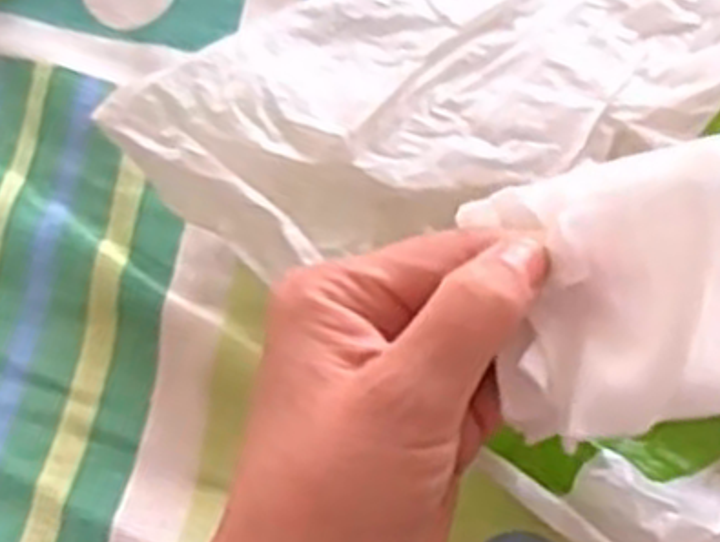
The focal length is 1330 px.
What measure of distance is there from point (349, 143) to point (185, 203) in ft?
0.192

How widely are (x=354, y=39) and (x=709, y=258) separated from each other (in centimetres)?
16.9

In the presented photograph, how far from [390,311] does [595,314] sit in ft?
0.164

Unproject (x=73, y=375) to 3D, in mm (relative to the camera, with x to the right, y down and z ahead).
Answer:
(-93, 34, 450)

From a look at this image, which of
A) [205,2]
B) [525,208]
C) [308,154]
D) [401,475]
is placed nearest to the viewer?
[401,475]

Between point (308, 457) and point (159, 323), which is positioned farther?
point (159, 323)

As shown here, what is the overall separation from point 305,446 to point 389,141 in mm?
136

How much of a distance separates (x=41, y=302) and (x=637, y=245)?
0.750 feet

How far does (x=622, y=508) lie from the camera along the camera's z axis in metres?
0.350

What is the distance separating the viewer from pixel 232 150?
1.398 ft

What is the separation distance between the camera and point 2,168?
48.5 centimetres

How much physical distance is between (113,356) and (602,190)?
197 millimetres

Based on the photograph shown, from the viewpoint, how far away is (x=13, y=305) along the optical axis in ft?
1.518

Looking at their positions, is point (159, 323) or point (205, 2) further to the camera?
point (205, 2)

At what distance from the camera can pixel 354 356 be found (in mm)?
320

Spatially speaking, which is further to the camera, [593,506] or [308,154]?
[308,154]

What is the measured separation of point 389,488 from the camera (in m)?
0.303

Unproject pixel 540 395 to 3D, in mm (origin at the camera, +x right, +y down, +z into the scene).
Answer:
(44, 30, 323)

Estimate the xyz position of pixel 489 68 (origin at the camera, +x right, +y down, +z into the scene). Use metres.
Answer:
(0.041, -0.065, 0.423)

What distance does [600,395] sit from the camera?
31.4 cm

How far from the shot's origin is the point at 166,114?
17.15 inches

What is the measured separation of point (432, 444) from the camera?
0.305 m

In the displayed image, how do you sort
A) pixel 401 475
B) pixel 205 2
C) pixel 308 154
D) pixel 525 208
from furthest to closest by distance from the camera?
pixel 205 2, pixel 308 154, pixel 525 208, pixel 401 475
